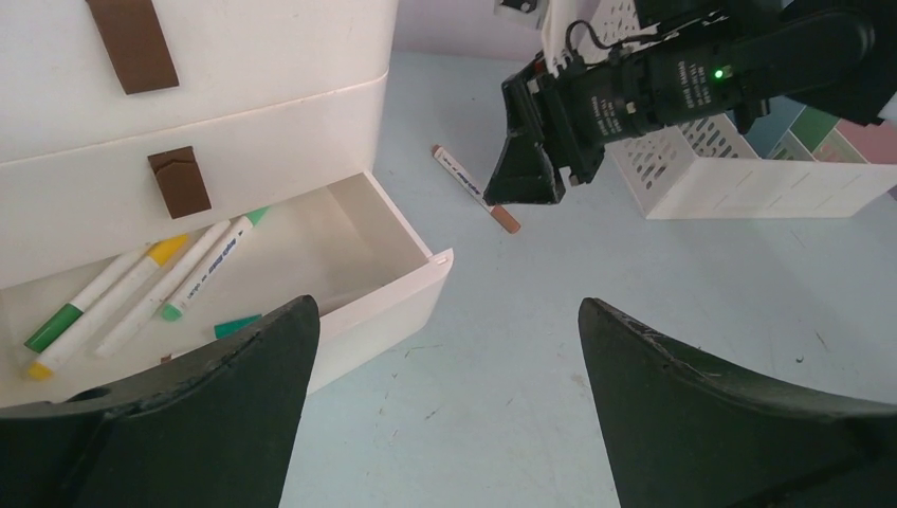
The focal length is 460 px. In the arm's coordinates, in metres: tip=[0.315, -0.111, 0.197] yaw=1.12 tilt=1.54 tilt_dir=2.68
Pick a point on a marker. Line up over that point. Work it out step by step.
Marker: pixel (67, 344)
Where the gripper would land: (382, 455)
Error right in the image ≈ -0.196 m
Error up in the image ≈ 0.046 m
Image right, in the arm's axes = (cos(yaw), sin(yaw)) = (cos(1.12), sin(1.12)) = (0.436, 0.900)
Image up, in the arm's axes = (-sin(yaw), cos(yaw)) = (-0.900, 0.436)
Move = error right · image right + error up · image up = -0.196 · (0.436, 0.900) + 0.046 · (-0.900, 0.436) = (-0.127, -0.156) m
Goal = tip + move = (0.315, -0.111) + (-0.127, -0.156) = (0.188, -0.267) m
Distance to move = √((-0.127)² + (-0.156)²) = 0.201 m
Lined up already (within 0.02 m)? 0.201 ≥ 0.02, so no
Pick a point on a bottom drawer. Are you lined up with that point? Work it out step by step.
Bottom drawer: pixel (334, 248)
Where the gripper would land: (382, 455)
Error right in the image ≈ -0.054 m
Error up in the image ≈ 0.152 m
Image right, in the arm's axes = (cos(yaw), sin(yaw)) = (cos(1.12), sin(1.12)) = (0.436, 0.900)
Image up, in the arm's axes = (-sin(yaw), cos(yaw)) = (-0.900, 0.436)
Move = error right · image right + error up · image up = -0.054 · (0.436, 0.900) + 0.152 · (-0.900, 0.436) = (-0.160, 0.018) m
Goal = tip + move = (0.315, -0.111) + (-0.160, 0.018) = (0.155, -0.093) m
Distance to move = √((-0.160)² + 0.018²) = 0.161 m
Lined up (within 0.02 m)? 0.161 ≥ 0.02, so no
